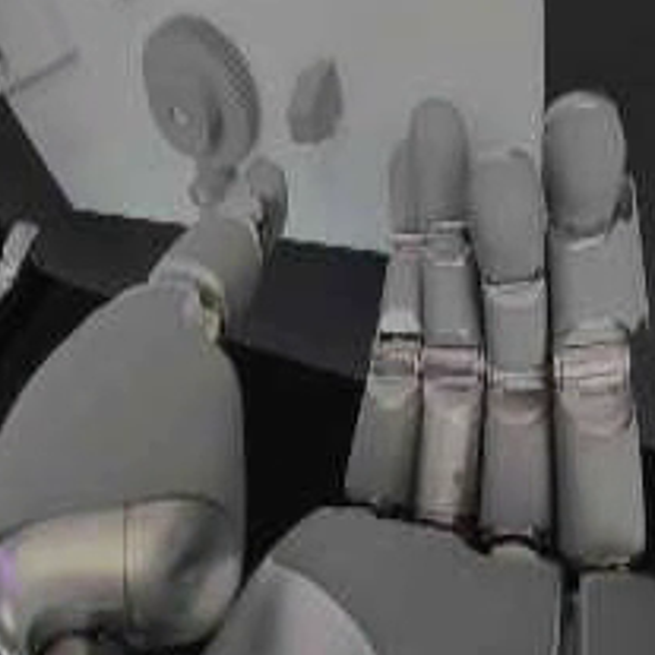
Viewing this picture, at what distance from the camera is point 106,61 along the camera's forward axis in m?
0.192

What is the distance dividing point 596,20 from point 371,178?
0.330ft

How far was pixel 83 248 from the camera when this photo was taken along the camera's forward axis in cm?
40.7

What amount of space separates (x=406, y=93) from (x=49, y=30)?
19.8cm

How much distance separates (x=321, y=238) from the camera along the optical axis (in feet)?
0.705

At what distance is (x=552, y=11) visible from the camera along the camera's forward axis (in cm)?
10.3

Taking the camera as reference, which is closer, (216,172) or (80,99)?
(216,172)

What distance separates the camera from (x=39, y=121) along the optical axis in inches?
10.53

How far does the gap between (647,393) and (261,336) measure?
0.271m

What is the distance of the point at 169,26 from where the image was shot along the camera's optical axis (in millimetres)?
152

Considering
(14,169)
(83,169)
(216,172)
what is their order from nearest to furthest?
(216,172)
(83,169)
(14,169)

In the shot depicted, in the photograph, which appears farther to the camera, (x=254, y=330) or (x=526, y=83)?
(x=254, y=330)

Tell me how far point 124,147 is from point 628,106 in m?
0.263

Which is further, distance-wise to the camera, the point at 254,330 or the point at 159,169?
the point at 254,330

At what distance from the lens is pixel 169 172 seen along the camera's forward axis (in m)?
0.236

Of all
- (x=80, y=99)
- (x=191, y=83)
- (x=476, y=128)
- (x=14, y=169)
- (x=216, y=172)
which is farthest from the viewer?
(x=14, y=169)

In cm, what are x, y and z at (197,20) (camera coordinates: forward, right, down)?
(14.9, -5.3, -9.8)

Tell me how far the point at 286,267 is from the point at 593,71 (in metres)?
0.188

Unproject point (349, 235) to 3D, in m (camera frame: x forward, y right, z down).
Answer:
(0.204, 0.011, -0.036)

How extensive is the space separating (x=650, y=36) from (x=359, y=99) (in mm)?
103

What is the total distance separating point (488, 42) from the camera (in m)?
0.114

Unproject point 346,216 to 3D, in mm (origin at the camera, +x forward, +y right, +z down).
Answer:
(197, 9, -42)

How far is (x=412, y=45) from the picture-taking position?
0.414 ft
